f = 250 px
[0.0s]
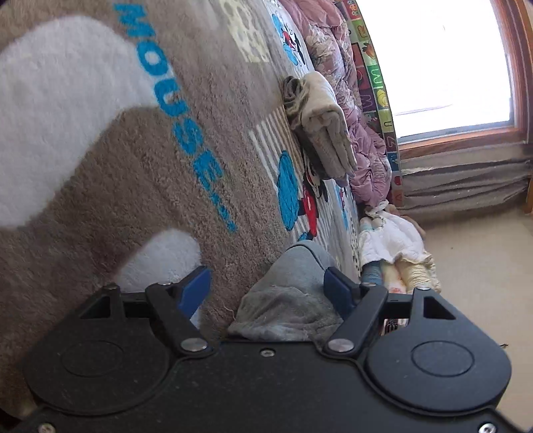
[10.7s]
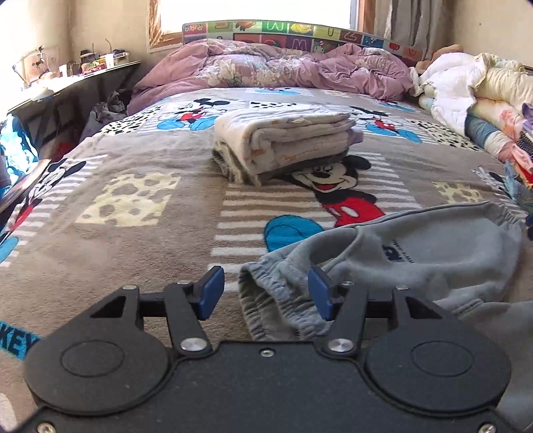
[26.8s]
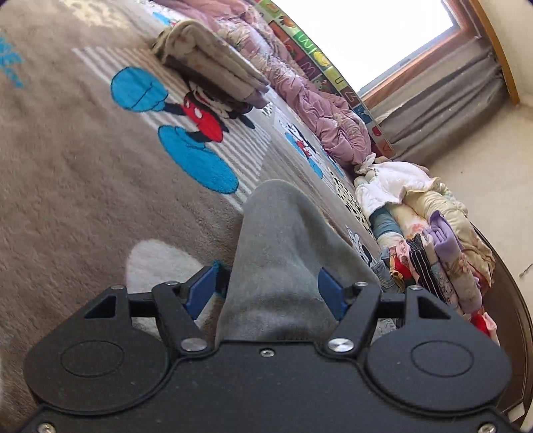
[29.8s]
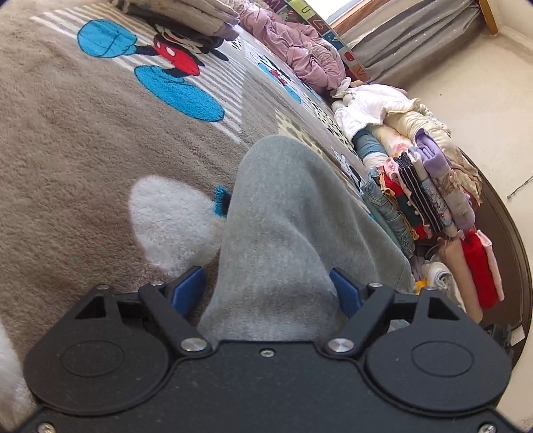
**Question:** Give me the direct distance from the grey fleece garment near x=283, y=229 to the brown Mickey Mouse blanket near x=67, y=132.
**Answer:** about 14.0 cm

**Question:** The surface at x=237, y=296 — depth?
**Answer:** about 9.7 cm

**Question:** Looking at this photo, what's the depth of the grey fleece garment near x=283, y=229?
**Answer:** about 12.2 cm

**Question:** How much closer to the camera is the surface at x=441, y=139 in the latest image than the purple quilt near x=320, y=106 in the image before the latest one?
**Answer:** 67.2 cm

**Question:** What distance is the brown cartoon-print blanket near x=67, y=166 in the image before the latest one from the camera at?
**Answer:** about 12.2 cm

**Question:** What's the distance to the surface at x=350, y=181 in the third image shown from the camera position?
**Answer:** about 139.6 cm

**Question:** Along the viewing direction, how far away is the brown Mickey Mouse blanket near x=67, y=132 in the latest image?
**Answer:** about 10.5 cm

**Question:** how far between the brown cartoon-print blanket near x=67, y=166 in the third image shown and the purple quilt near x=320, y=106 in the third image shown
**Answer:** about 149.4 cm

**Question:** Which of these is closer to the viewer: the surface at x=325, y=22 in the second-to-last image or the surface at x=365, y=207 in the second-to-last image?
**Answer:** the surface at x=365, y=207 in the second-to-last image

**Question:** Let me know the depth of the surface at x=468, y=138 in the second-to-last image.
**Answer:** about 152.0 cm

